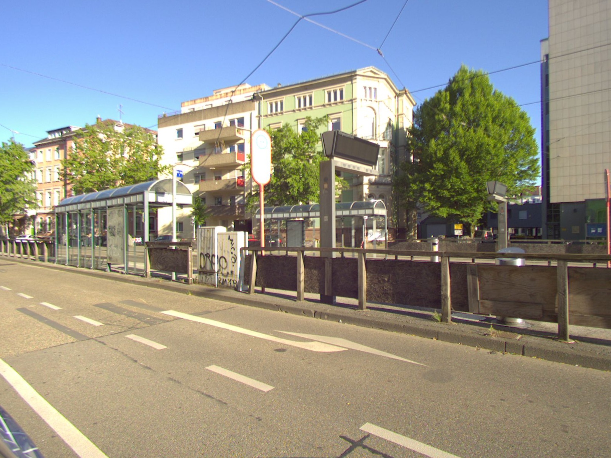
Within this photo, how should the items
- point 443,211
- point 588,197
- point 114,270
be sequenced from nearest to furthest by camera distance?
point 114,270 → point 443,211 → point 588,197

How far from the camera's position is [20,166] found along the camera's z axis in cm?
5510

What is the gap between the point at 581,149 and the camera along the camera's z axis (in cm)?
3261

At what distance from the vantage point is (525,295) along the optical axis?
4904 mm

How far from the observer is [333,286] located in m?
6.93

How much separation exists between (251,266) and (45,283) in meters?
7.24

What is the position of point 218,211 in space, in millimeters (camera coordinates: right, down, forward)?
(-9432, -1839, 41131)

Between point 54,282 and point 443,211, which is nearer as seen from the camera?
point 54,282

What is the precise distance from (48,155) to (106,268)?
2199 inches

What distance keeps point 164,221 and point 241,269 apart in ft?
136

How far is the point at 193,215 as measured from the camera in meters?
38.9

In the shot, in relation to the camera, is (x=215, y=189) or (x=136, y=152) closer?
(x=215, y=189)

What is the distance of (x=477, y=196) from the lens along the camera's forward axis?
96.2 feet

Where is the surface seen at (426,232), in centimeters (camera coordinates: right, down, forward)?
(1614, 42, 5085)

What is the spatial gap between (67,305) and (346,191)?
29928 millimetres

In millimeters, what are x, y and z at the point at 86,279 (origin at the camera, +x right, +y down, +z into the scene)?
(-7174, 1598, 12393)

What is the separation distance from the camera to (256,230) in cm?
4057

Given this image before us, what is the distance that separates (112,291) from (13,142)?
204 feet

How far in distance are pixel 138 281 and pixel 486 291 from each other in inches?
356

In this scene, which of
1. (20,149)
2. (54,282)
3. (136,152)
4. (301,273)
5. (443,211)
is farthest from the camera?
(20,149)

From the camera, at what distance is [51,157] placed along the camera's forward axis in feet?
192

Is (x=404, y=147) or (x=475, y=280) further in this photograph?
(x=404, y=147)

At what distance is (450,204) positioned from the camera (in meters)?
30.5
